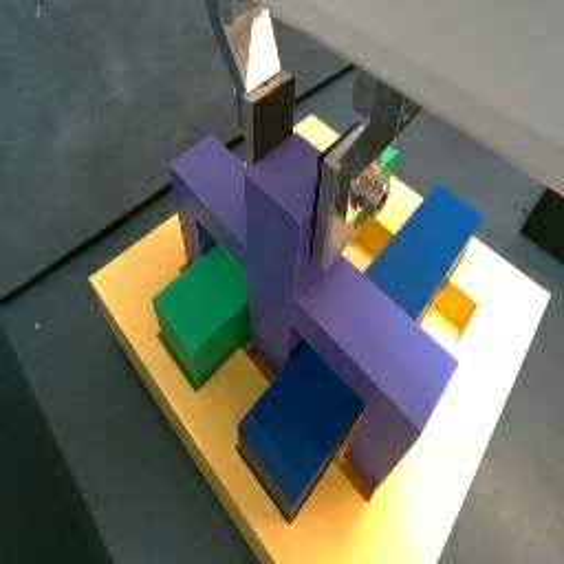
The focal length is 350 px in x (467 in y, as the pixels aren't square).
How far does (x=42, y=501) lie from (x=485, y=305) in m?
0.28

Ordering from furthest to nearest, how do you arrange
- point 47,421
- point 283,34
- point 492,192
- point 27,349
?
point 283,34 → point 492,192 → point 27,349 → point 47,421

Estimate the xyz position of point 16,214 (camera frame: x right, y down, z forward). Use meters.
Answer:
(-0.207, -0.042, 0.273)

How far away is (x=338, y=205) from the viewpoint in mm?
116

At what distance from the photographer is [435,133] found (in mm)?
437

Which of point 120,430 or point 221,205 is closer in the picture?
point 221,205

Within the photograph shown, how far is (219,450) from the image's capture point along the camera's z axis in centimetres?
18.0

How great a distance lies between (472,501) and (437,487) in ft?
0.24

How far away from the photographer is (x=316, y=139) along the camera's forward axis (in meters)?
0.32

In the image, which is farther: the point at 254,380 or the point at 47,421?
the point at 47,421

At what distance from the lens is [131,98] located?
1.054 feet

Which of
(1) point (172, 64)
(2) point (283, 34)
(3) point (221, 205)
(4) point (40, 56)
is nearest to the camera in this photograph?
(3) point (221, 205)

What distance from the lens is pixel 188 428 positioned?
0.18 metres

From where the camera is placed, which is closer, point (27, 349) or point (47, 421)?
point (47, 421)

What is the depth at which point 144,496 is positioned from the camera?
0.21m

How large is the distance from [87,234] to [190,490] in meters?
0.19

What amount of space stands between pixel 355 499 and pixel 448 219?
0.15m

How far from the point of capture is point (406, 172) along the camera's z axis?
0.39 m

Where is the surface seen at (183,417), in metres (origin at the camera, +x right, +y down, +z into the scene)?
(-0.050, 0.054, 0.188)

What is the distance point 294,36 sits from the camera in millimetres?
430

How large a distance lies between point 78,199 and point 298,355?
23.5 cm

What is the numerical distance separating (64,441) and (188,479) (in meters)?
0.09

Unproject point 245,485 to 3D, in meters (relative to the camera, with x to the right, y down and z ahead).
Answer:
(-0.015, 0.076, 0.173)
